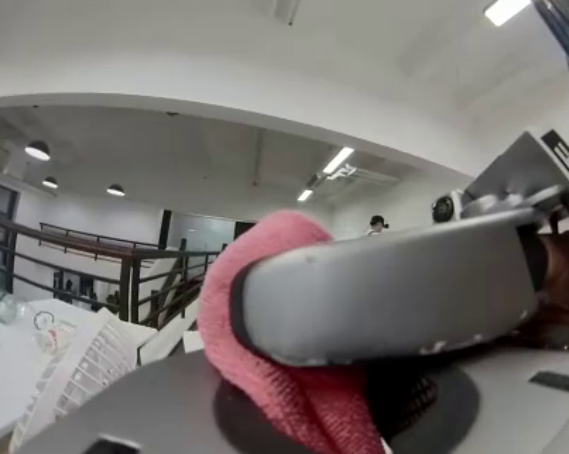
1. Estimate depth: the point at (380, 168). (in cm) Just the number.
418.9
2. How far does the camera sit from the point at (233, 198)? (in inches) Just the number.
247.0
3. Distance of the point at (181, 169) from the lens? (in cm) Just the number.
578.4
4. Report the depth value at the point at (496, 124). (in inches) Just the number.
65.6
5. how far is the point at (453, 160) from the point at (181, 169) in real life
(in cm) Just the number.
628.1
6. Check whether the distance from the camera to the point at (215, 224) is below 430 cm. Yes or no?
No
